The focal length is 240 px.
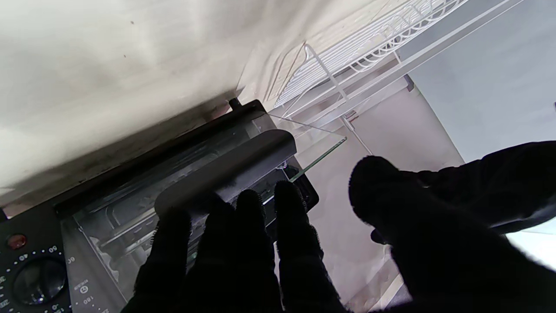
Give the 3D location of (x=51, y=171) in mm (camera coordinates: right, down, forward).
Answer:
(-200, 14, 217)

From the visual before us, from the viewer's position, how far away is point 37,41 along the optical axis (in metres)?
0.095

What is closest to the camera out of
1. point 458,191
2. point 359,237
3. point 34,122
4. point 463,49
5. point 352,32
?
point 34,122

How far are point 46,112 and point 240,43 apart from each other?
14.5 centimetres

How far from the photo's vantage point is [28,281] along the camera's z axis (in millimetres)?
193

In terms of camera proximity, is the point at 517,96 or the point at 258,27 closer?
the point at 258,27

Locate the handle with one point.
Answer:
(230,167)

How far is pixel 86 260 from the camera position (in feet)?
0.710

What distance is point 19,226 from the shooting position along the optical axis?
20.0 centimetres

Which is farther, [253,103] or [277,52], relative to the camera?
[253,103]

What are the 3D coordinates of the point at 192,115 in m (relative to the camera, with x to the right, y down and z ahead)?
(-0.099, -0.053, 0.310)

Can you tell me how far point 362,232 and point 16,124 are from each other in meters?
0.804

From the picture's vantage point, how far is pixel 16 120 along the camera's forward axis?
0.129 m

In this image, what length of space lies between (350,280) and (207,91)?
0.705 metres

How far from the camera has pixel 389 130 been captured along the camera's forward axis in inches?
33.61

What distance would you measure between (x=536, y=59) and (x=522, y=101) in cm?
14.3

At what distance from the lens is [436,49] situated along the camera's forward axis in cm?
29.2

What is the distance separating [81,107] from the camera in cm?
15.4
